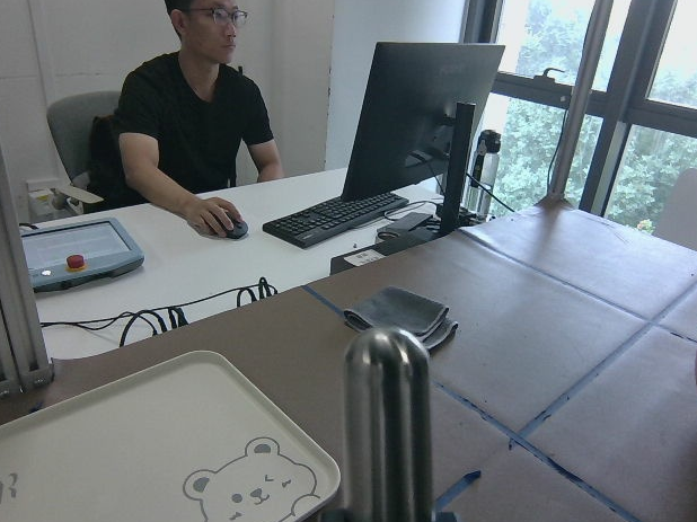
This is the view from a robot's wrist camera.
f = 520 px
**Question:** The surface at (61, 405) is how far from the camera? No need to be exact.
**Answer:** roughly 0.6 metres

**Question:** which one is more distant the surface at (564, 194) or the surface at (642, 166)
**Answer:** the surface at (642, 166)

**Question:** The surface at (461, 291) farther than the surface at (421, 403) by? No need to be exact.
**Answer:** roughly 0.7 metres

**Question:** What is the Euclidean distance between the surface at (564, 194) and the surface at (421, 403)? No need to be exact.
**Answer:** roughly 1.3 metres

